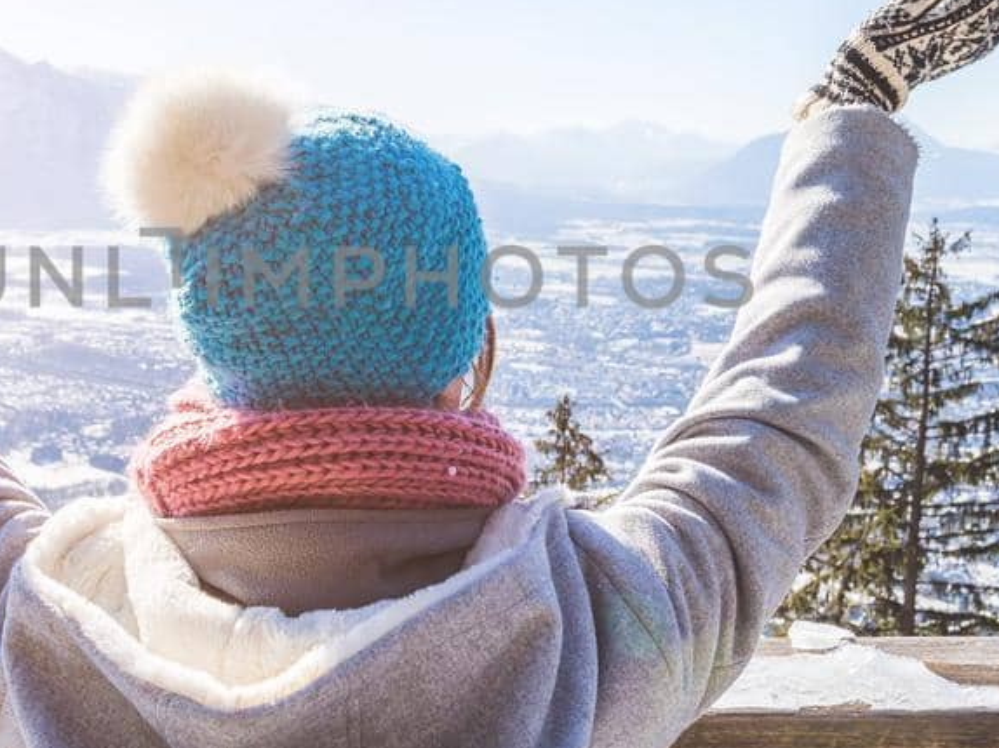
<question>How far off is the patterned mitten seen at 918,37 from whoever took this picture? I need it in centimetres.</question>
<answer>Estimated at 103.6 cm.</answer>
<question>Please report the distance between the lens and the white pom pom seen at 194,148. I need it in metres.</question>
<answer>About 0.836 m from the camera.</answer>
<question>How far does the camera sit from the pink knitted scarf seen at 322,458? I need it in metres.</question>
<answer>Its depth is about 0.820 m.</answer>
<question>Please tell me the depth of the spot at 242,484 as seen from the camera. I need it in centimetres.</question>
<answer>Looks like 82.5 cm.</answer>
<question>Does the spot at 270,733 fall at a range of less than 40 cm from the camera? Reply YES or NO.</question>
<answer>NO.</answer>
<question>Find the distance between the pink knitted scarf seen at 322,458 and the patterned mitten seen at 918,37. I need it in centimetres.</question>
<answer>Roughly 52.4 cm in a straight line.</answer>
